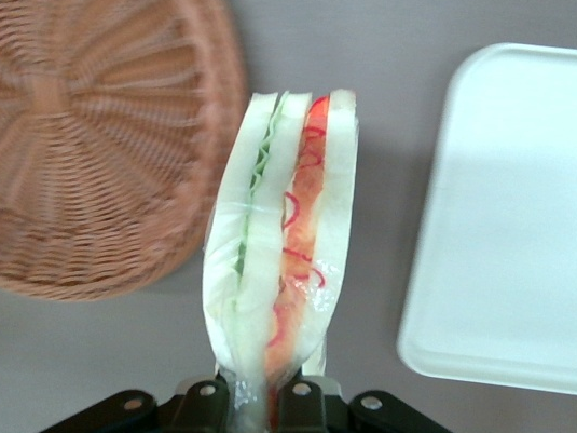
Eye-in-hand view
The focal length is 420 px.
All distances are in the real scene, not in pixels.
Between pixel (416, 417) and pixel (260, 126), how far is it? My estimate is 0.114 m.
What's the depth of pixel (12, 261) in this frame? It's roughly 0.326 m from the lens.
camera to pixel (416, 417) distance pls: 0.102 m, roughly.
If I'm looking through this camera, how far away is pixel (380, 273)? Roughly 0.341 m from the viewpoint.
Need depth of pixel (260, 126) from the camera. Pixel (260, 126) sits about 0.164 m away.
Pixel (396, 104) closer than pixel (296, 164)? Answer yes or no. no
